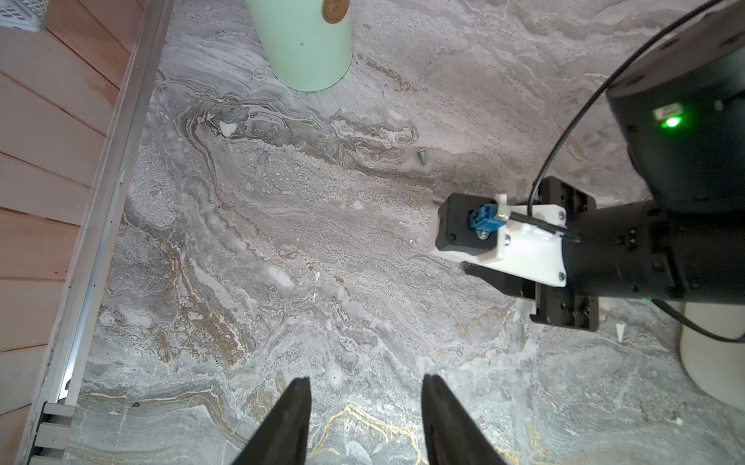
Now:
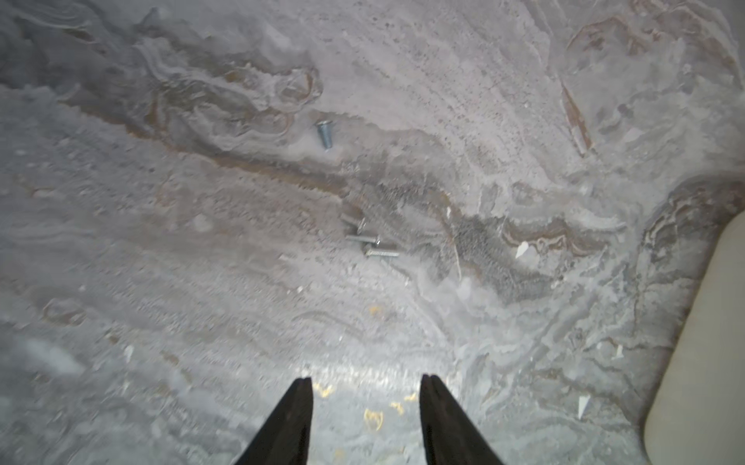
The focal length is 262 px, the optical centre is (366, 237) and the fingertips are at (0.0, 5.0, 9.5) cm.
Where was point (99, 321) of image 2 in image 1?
[304, 257]
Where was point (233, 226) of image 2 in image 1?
[374, 206]
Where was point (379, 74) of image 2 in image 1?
[448, 127]
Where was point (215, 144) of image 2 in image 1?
[365, 165]
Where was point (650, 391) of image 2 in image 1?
[677, 324]
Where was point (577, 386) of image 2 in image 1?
[612, 315]
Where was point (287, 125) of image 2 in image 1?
[401, 154]
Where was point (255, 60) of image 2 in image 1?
[385, 126]
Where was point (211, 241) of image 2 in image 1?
[362, 214]
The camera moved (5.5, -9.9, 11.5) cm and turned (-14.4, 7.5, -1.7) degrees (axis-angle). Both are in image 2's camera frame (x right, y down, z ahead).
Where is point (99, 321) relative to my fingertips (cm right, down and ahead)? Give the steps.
In image 1: (304, 257)
Lens distortion: small
Without the rotation = (304, 257) rotated by (14.4, -7.5, 1.7) degrees = (265, 187)
Shift in x = 265 - 99 = 166 px
Pixels from centre = 265 - 366 = -101 px
Depth = (focal length * move right - pixels from centre * move ahead) / shift = (262 * 5.5 - (-101) * 11.5) / 166 = (1441 - (-1161.5)) / 166 = 2602.5 / 166 = 15.7 cm
Right of the camera ~ -16.0 cm
Down from the camera ~ 4.7 cm
Offset = (right, down, depth) - fingertips = (-16.0, 4.7, 15.7) - (0.0, 5.0, 9.5) = (-16.0, -0.3, 6.2) cm
Would the fingertips close on that exact spot? no
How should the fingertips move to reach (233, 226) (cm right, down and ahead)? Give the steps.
In image 1: (374, 206)
Lens distortion: small
Without the rotation = (374, 206) rotated by (14.4, -7.5, 1.7) degrees = (341, 135)
Shift in x = 341 - 233 = 108 px
Pixels from centre = 341 - 366 = -25 px
Depth = (focal length * move right - pixels from centre * move ahead) / shift = (262 * 5.5 - (-25) * 11.5) / 108 = (1441 - (-287.5)) / 108 = 1728.5 / 108 = 16.0 cm
Right of the camera = (x - centre x) * depth / focal length = (233 - 366) * 16.0 / 262 = -8.1 cm
Down from the camera = (y - centre y) * depth / focal length = (226 - 237) * 16.0 / 262 = -0.7 cm
Offset = (right, down, depth) - fingertips = (-8.1, -0.7, 16.0) - (0.0, 5.0, 9.5) = (-8.1, -5.7, 6.5) cm
Would the fingertips close on that exact spot? no
